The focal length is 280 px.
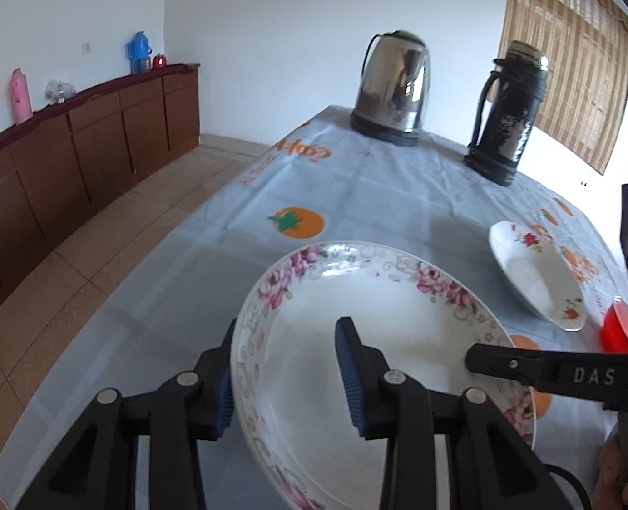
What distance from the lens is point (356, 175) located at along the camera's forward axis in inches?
15.23

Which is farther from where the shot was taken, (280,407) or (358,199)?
(358,199)

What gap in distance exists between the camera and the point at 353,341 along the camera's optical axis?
0.101 metres

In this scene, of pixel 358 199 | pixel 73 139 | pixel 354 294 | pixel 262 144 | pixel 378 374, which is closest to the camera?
pixel 378 374

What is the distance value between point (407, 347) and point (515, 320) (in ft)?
0.553

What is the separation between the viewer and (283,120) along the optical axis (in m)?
1.914

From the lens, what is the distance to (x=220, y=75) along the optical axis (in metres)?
1.781

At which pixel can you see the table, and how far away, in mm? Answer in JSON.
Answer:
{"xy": [392, 181], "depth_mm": 392}

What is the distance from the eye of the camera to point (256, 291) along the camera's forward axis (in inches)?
4.59

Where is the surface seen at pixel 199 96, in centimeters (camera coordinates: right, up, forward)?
(-95.8, 136.3, 194.9)

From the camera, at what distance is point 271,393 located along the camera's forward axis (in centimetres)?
11.2

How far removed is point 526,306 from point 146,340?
352 millimetres

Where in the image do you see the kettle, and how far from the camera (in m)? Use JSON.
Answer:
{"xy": [394, 88], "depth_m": 0.466}

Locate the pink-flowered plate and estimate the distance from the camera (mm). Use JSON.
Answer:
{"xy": [422, 338], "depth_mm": 165}

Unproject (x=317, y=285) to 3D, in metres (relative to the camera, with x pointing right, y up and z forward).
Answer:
(0.002, -0.017, 0.153)

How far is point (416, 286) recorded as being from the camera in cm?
18.1

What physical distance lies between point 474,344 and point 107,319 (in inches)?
10.19

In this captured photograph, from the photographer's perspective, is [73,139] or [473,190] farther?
[73,139]

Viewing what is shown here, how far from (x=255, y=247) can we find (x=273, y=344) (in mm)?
139

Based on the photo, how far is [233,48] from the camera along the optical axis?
1605mm
